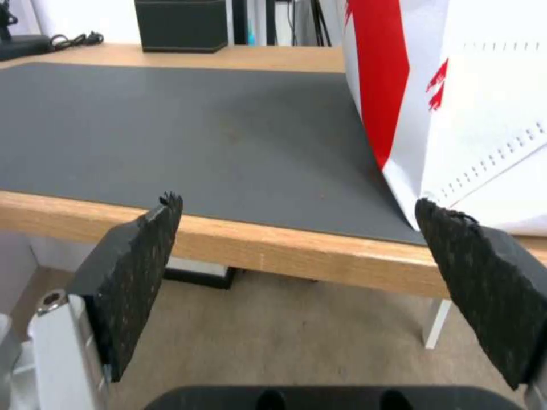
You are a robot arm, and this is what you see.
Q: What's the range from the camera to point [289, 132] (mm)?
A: roughly 363mm
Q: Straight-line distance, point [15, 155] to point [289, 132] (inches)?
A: roughly 13.1in
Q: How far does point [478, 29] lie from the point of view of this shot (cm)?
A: roughly 16.9cm
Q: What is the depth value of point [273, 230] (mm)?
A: roughly 239mm
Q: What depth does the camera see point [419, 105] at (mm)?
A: roughly 195mm
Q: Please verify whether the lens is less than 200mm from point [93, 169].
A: no
